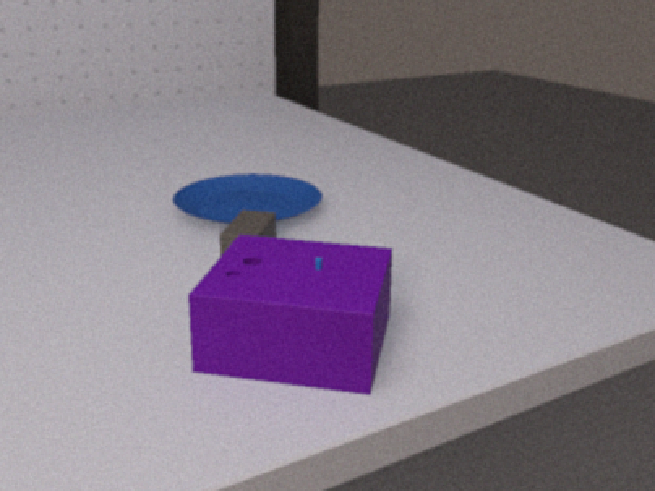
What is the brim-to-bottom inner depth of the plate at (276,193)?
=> 0.4 inches
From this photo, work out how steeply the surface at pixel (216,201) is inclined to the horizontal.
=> 2 deg
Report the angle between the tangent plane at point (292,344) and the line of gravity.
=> 0 deg
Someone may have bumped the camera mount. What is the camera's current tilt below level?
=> 23 deg
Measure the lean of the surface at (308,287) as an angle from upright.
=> 90 deg
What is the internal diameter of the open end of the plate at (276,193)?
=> 5.9 inches
